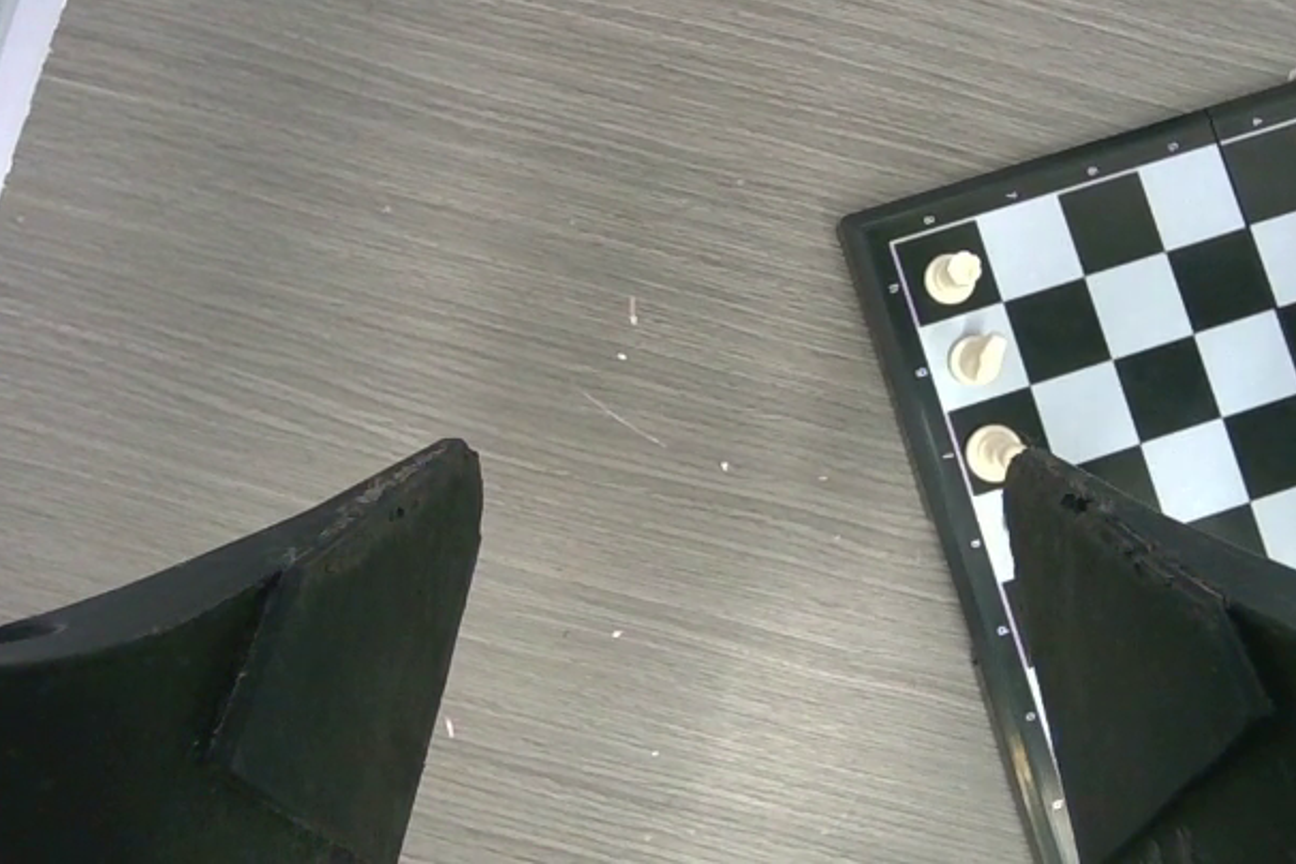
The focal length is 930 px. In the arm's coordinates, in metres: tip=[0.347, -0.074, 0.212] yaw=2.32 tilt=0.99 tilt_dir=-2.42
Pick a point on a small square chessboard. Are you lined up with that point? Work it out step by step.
Small square chessboard: pixel (1185, 306)
Going straight down, the gripper lands at: (724, 466)
Error right in the picture ~ 0.166 m
Error up in the picture ~ 0.058 m
Picture right, in the arm's axes = (cos(yaw), sin(yaw)) = (cos(2.32), sin(2.32)) = (-0.681, 0.732)
Picture up, in the arm's axes = (-sin(yaw), cos(yaw)) = (-0.732, -0.681)
Move = error right * picture right + error up * picture up = 0.166 * (-0.681, 0.732) + 0.058 * (-0.732, -0.681) = (-0.156, 0.082) m
Goal = tip + move = (0.347, -0.074) + (-0.156, 0.082) = (0.191, 0.008) m
Length of the move = sqrt((-0.156)**2 + 0.082**2) = 0.176 m
Lined up (within 0.02 m)? 0.176 >= 0.02, so no
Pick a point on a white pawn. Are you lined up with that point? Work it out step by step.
White pawn: pixel (952, 274)
Going straight down, the gripper lands at: (724, 466)
Error right in the picture ~ 0.075 m
Error up in the picture ~ 0.064 m
Picture right, in the arm's axes = (cos(yaw), sin(yaw)) = (cos(2.32), sin(2.32)) = (-0.681, 0.732)
Picture up, in the arm's axes = (-sin(yaw), cos(yaw)) = (-0.732, -0.681)
Move = error right * picture right + error up * picture up = 0.075 * (-0.681, 0.732) + 0.064 * (-0.732, -0.681) = (-0.098, 0.011) m
Goal = tip + move = (0.347, -0.074) + (-0.098, 0.011) = (0.249, -0.063) m
Length of the move = sqrt((-0.098)**2 + 0.011**2) = 0.099 m
Lined up (within 0.02 m)? 0.099 >= 0.02, so no
